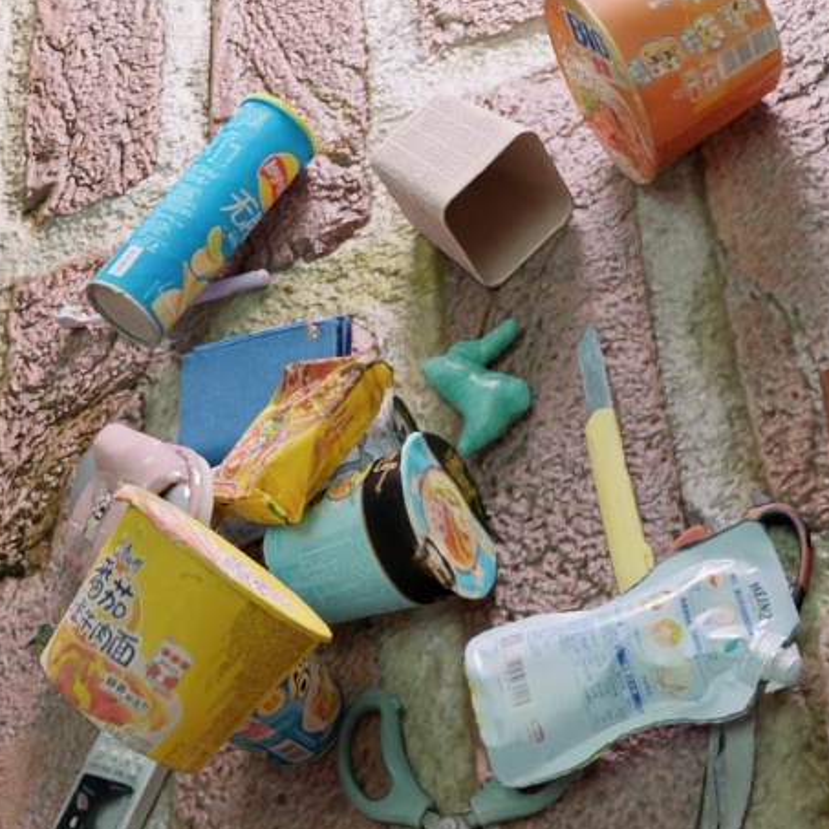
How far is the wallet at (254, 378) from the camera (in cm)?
121.3
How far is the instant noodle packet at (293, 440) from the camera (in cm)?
107.0
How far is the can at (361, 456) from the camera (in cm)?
113.9
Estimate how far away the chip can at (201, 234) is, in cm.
129.3
